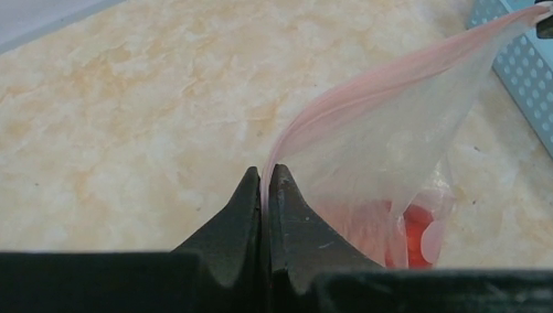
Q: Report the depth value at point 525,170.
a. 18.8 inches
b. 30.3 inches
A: a. 18.8 inches
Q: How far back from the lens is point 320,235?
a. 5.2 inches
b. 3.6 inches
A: b. 3.6 inches
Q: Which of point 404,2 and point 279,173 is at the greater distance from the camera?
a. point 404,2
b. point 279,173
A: a. point 404,2
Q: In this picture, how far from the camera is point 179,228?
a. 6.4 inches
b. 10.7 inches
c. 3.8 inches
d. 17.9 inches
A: d. 17.9 inches
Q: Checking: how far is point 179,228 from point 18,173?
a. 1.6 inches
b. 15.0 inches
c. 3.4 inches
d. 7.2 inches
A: d. 7.2 inches
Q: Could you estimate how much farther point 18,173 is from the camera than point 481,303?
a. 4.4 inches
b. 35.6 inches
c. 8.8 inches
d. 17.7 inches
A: d. 17.7 inches
